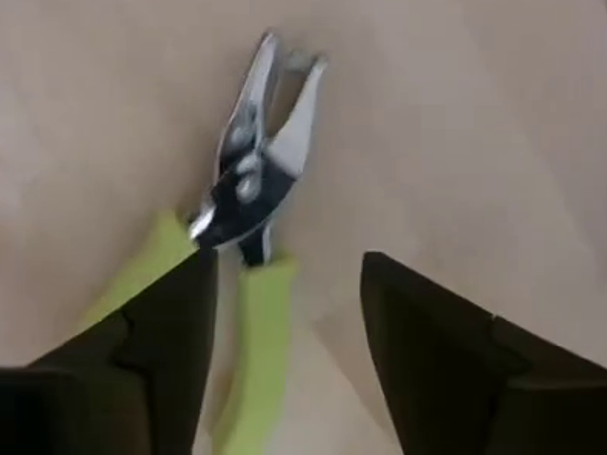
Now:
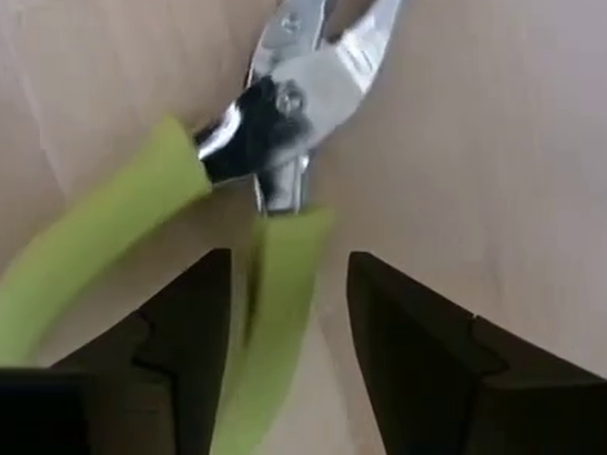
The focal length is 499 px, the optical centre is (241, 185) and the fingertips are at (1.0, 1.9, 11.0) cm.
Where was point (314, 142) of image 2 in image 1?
[273, 208]
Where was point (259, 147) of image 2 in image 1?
[233, 219]
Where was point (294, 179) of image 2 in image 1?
[263, 239]
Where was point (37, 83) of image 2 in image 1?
[61, 226]
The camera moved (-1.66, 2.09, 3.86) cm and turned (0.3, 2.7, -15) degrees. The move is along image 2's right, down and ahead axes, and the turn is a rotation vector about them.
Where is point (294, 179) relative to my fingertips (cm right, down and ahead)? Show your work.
In image 1: (263, 239)
Lens distortion: small
With the camera's turn undone = (263, 239) rotated by (-0.3, -2.7, 15) degrees = (225, 242)
Disparity in x = 225 - 294 = -69 px
Pixels from centre = 225 - 241 = -16 px
Depth = (focal length * move right - pixels from centre * move ahead) / disparity = (499 * (-1.66) - (-16) * 3.86) / (-69) = (-828.34 - (-61.76)) / (-69) = -766.58 / (-69) = 11.1 cm
Right of the camera = (x - centre x) * depth / focal length = (294 - 241) * 11.1 / 499 = 1.2 cm
Down from the camera = (y - centre y) * depth / focal length = (179 - 185) * 11.1 / 499 = -0.1 cm
Offset = (right, down, depth) - fingertips = (1.2, -0.1, 11.1) - (1.0, 1.9, 11.0) = (0.2, -2.0, 0.1) cm
Between the fingers? no
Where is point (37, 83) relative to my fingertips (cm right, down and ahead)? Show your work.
In image 1: (61, 226)
Lens distortion: small
With the camera's turn undone = (61, 226) rotated by (-0.3, -2.7, 15) degrees = (29, 177)
Disparity in y = 177 - 83 = 94 px
Pixels from centre = 177 - 185 = -8 px
Depth = (focal length * move down - pixels from centre * move ahead) / disparity = (499 * 2.09 - (-8) * 3.86) / 94 = (1042.91 - (-30.88)) / 94 = 1073.79 / 94 = 11.4 cm
Right of the camera = (x - centre x) * depth / focal length = (37 - 241) * 11.4 / 499 = -4.7 cm
Down from the camera = (y - centre y) * depth / focal length = (83 - 185) * 11.4 / 499 = -2.3 cm
Offset = (right, down, depth) - fingertips = (-4.7, -2.3, 11.4) - (1.0, 1.9, 11.0) = (-5.7, -4.2, 0.4) cm
Between the fingers? no
